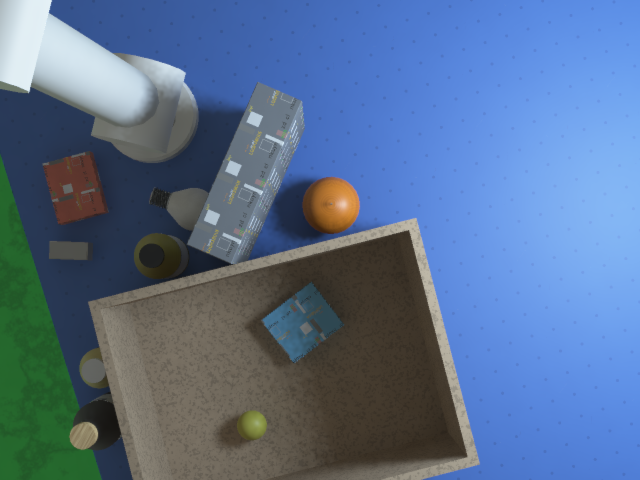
1. what's the real distance the ball near [251, 425] to point [24, 263]
(in m)
Around 1.12 meters
2. Work out how far the box near [249, 176] is from the camera's viewpoint. (in m)
Around 1.38 meters
3. I wonder if point [24, 263] is further away from the camera than the block near [71, 250]. Yes or no?
Yes
4. Quick one: depth of the ball near [251, 425] (m)?
Around 1.62 meters
5. Point [67, 62] or point [275, 282]: which one is nearer the camera?
Point [67, 62]
6. Guess how far point [247, 477] is from the lens. (in m)
Around 1.65 meters
7. Does the gap between the lens and point [587, 109] exceed 1 meter? Yes or no?
Yes
